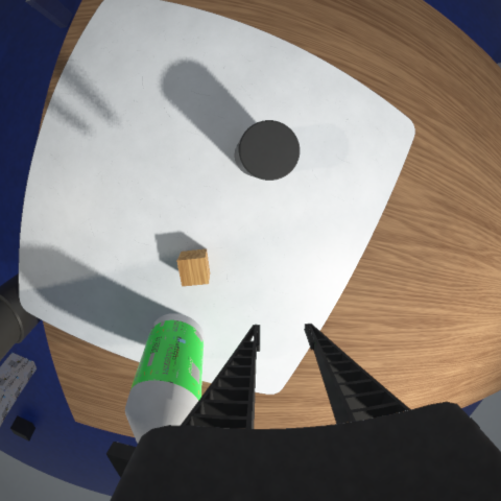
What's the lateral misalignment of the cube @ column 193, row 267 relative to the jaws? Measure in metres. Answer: The left/right gap between the gripper fingers and the cube @ column 193, row 267 measures 0.080 m to the left.
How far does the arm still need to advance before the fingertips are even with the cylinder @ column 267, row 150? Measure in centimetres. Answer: In the gripper's forward direction, the gap from the tips to the cylinder @ column 267, row 150 measures 5.0 cm.
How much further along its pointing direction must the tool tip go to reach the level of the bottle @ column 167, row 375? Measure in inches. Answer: The axial distance from the jaws to the bottle @ column 167, row 375 is 1.8 in.
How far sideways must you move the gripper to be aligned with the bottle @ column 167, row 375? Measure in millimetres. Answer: The arm's lateral step to align the jaws with the bottle @ column 167, row 375 is 95 mm to the left.
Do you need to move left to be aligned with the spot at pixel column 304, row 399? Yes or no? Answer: No.
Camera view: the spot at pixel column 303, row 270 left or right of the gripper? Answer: The lateral correction needed for the spot at pixel column 303, row 270 is to the right.
